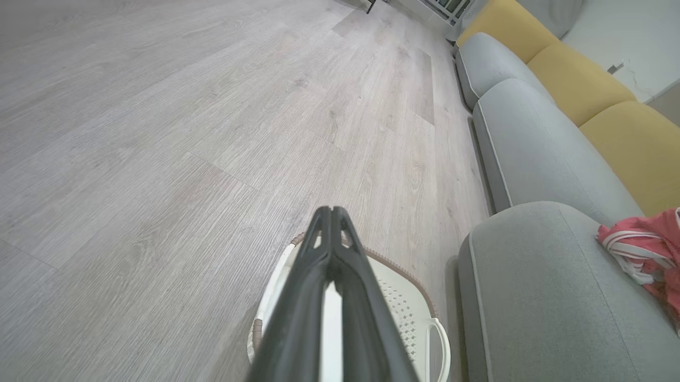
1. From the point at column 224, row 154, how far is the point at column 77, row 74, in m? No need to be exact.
~0.38 metres
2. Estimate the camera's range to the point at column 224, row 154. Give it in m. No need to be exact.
~0.64 metres
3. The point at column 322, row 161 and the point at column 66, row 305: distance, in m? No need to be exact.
~0.61 metres
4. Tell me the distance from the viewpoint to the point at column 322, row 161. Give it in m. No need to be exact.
~0.79 metres
